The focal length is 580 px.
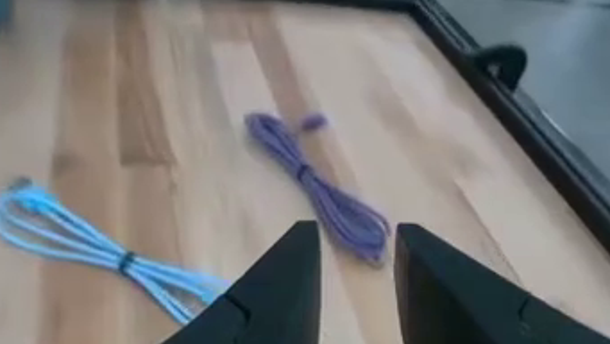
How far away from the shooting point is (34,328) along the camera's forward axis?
0.302 metres

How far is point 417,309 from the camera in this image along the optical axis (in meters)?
0.091

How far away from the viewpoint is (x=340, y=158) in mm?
471

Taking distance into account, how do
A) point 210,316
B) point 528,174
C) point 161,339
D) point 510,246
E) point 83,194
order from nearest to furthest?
point 210,316 < point 161,339 < point 83,194 < point 510,246 < point 528,174

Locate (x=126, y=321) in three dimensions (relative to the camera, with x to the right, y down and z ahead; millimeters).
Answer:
(-95, 79, 317)

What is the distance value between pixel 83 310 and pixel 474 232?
0.902ft

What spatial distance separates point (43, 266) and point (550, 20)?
342.8cm

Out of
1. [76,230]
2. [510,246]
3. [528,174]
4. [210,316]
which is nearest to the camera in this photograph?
[210,316]

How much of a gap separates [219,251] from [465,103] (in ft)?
1.087

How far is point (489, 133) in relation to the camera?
21.78 inches

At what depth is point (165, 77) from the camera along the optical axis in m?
0.501

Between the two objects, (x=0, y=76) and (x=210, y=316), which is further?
(x=0, y=76)

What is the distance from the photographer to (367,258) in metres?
0.390

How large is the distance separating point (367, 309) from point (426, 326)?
11.04 inches

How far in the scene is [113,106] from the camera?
0.455m

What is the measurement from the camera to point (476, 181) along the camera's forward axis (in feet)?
1.604

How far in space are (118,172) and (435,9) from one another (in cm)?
47.5

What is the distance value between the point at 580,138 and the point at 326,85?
2092 mm

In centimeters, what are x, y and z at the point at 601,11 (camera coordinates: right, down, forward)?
(181.8, -98.0, 354.7)

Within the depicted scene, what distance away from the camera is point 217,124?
0.468 metres

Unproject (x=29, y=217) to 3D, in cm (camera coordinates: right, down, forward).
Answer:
(-16.5, 2.7, 35.4)

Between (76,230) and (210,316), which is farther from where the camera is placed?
(76,230)

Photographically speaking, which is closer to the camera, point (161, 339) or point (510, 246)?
point (161, 339)
